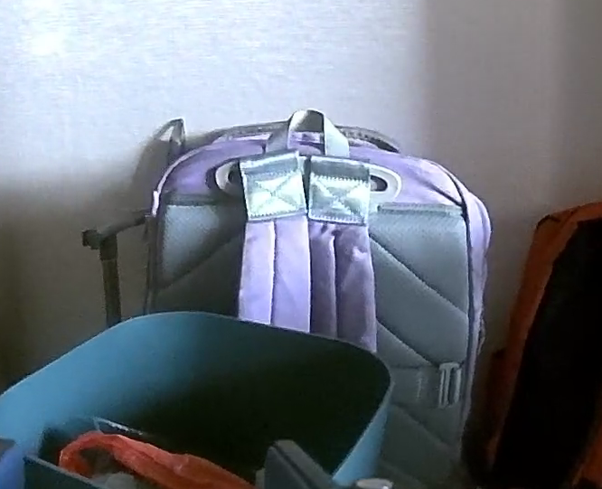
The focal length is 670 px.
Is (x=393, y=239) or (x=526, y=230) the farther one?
(x=526, y=230)

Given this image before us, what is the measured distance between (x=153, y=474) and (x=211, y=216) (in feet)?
0.836

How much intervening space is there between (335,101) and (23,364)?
599 mm

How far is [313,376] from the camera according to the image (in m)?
0.513

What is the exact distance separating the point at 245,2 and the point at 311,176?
0.290m

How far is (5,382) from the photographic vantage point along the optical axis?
0.927 metres

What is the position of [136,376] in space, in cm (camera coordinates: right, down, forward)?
(-13.2, 10.7, 52.6)

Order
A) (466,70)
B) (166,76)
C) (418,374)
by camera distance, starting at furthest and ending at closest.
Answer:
1. (166,76)
2. (466,70)
3. (418,374)

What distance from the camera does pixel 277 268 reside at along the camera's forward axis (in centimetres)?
55.5

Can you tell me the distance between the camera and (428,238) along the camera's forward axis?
1.837ft

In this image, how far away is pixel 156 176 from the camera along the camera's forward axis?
0.815m

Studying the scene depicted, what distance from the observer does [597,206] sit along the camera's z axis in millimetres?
630

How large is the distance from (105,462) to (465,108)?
51.4 cm

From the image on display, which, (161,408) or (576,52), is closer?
(161,408)

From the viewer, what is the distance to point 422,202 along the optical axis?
21.82 inches

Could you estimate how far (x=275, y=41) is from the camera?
73.7 centimetres

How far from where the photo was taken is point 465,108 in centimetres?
70.7

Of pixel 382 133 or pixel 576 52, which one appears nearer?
pixel 576 52

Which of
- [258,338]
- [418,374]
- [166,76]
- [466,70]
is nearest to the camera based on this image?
[258,338]

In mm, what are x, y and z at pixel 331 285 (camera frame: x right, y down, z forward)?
(25, 33, 562)

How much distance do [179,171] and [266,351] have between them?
0.577 ft

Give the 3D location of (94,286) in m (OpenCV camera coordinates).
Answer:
(-0.278, 0.057, 0.880)

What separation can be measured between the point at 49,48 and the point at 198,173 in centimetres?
37.1
